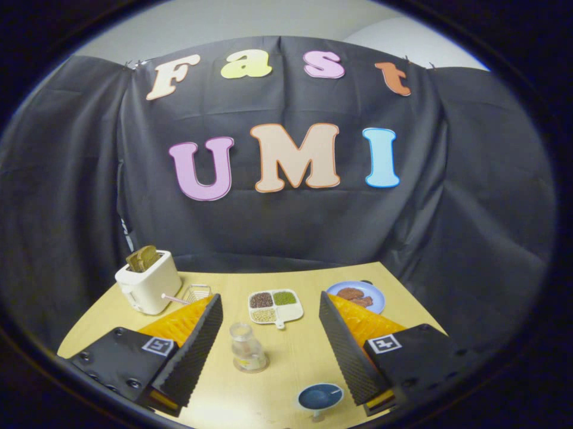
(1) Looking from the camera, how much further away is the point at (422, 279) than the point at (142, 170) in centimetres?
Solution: That's about 21.2 cm.
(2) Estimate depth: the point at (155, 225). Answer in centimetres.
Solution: The depth is 76.7 cm.
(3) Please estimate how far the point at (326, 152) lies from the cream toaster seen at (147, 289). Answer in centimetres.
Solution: It comes to 83.7 cm.
